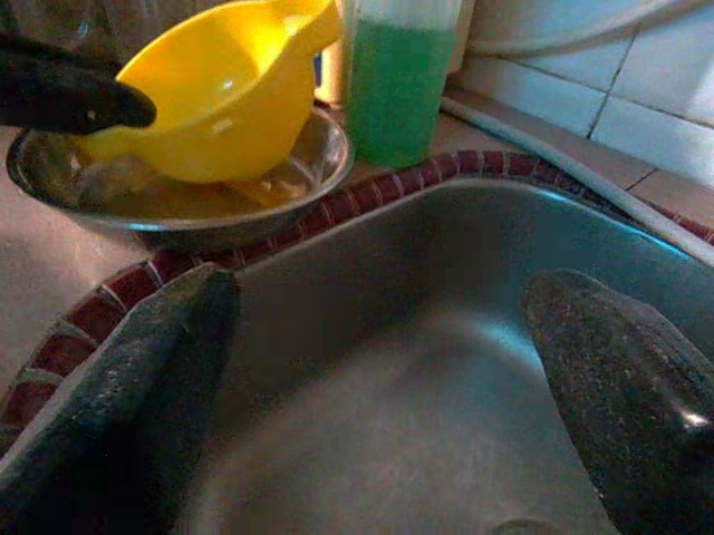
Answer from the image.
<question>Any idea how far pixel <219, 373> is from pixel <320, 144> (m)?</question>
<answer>0.203 m.</answer>
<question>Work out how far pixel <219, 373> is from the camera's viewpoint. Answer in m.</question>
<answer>0.086 m.</answer>
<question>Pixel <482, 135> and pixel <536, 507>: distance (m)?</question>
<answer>0.269 m.</answer>
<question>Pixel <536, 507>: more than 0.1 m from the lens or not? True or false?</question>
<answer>True.</answer>
